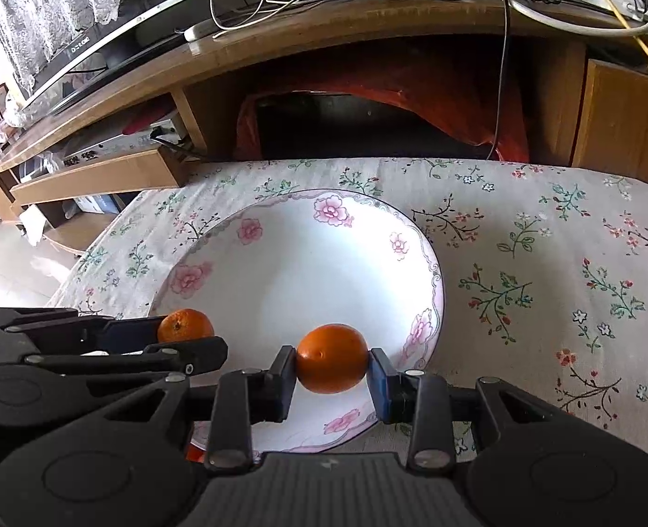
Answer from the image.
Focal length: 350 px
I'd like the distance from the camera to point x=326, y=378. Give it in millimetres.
The depth is 128 millimetres.
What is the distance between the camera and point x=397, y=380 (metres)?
0.100 metres or so.
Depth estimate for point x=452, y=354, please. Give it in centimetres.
About 17.3 centimetres.
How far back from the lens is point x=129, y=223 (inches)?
Around 13.7 inches.
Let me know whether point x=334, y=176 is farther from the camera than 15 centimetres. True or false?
true
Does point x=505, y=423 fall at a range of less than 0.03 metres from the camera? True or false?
false
